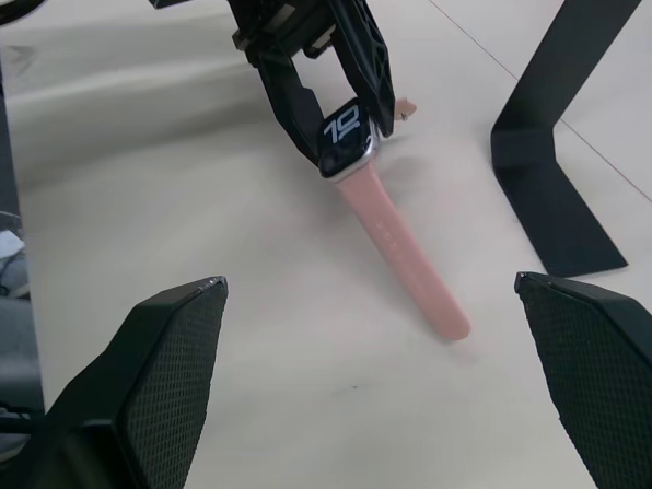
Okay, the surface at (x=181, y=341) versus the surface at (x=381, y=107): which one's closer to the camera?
surface at (x=181, y=341)
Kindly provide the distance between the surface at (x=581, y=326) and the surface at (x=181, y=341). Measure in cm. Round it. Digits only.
7
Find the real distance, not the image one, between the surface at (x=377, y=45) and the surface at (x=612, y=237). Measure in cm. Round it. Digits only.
21
